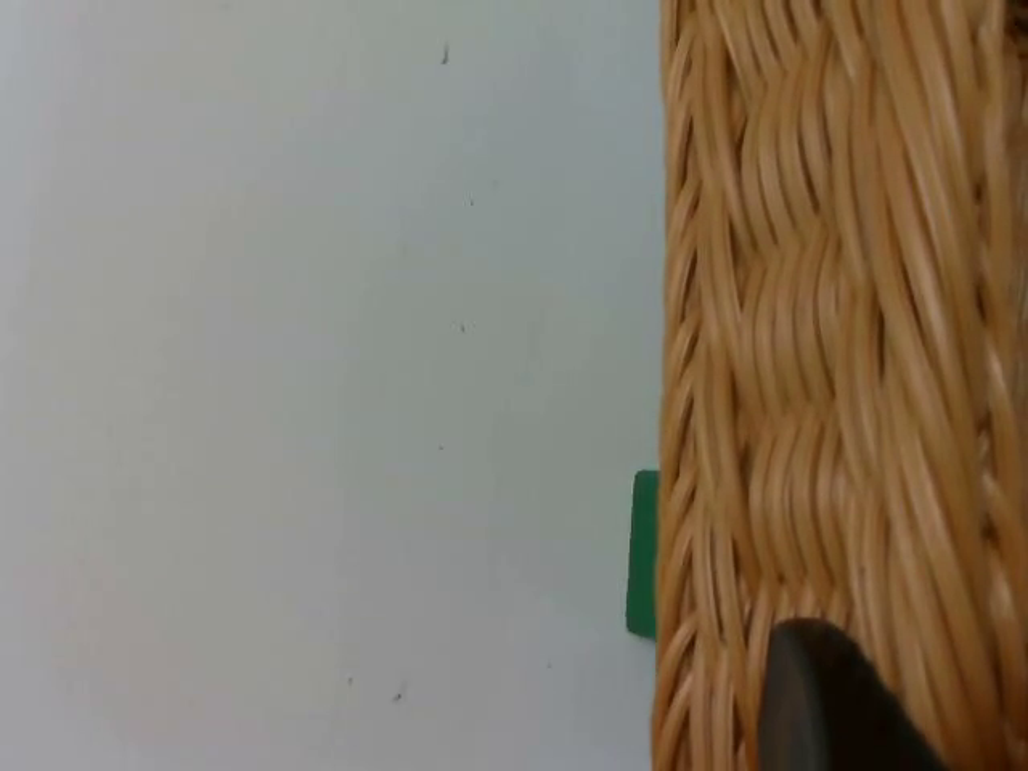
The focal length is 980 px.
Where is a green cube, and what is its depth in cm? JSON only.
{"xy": [643, 554], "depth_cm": 30.2}
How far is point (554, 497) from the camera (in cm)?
30.4
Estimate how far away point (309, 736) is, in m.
0.260
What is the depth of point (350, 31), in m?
0.282
